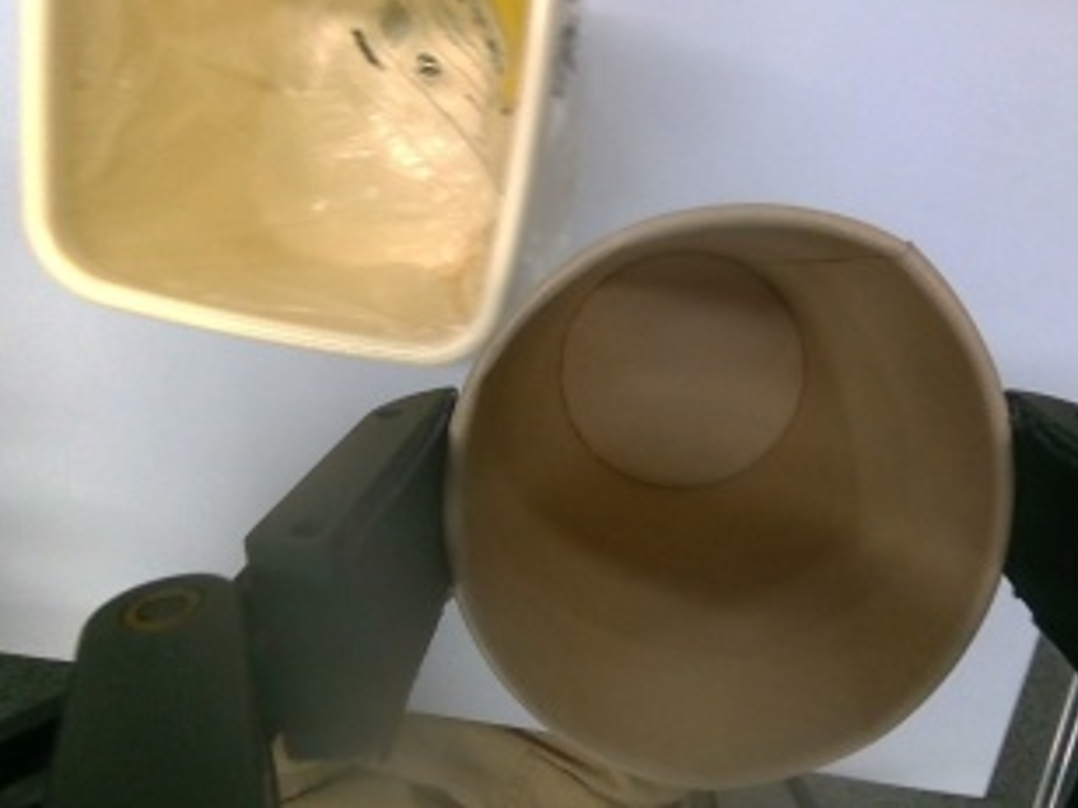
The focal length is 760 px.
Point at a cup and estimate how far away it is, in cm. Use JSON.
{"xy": [680, 369], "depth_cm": 16.8}
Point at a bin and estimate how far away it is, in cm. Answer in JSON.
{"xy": [75, 274], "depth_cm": 24.7}
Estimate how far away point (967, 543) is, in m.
0.088
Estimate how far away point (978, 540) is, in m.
0.086
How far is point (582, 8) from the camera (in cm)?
37.1
